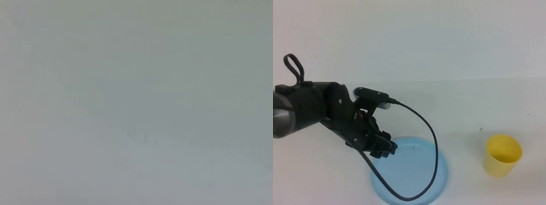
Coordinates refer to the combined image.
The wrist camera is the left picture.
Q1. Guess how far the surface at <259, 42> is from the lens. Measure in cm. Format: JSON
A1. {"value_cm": 29.0}

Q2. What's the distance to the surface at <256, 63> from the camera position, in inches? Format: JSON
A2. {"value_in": 11.4}

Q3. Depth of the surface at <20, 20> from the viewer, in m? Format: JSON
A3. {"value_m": 0.307}

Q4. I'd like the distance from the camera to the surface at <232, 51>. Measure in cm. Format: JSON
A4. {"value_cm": 29.1}

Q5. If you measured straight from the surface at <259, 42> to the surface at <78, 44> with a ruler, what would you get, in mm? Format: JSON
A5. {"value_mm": 89}

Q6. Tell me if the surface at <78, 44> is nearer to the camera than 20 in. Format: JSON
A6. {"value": true}

